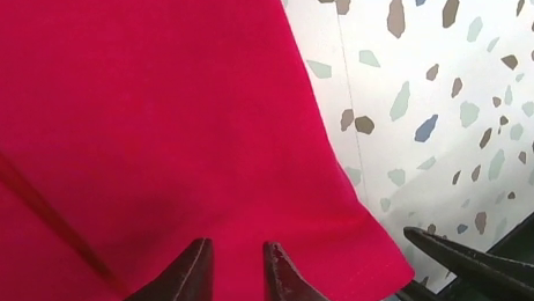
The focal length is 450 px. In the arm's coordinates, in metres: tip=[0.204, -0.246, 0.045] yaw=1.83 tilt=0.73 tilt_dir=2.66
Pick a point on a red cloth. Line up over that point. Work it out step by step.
Red cloth: at (106, 30)
Going straight down, the gripper lands at: (198, 215)
Offset right in the picture ≈ -0.027 m
Offset up in the picture ≈ 0.068 m
Picture right, in the arm's axes = (cos(yaw), sin(yaw)) = (cos(1.83), sin(1.83)) = (-0.256, 0.967)
Picture up, in the arm's axes = (-sin(yaw), cos(yaw)) = (-0.967, -0.256)
Move = offset right · picture right + offset up · picture up = -0.027 · (-0.256, 0.967) + 0.068 · (-0.967, -0.256) = (-0.059, -0.044) m
Goal = tip + move = (0.204, -0.246) + (-0.059, -0.044) = (0.145, -0.290) m
Length of the move = √((-0.059)² + (-0.044)²) = 0.074 m
Lined up to begin with (within 0.02 m)? 0.074 ≥ 0.02, so no
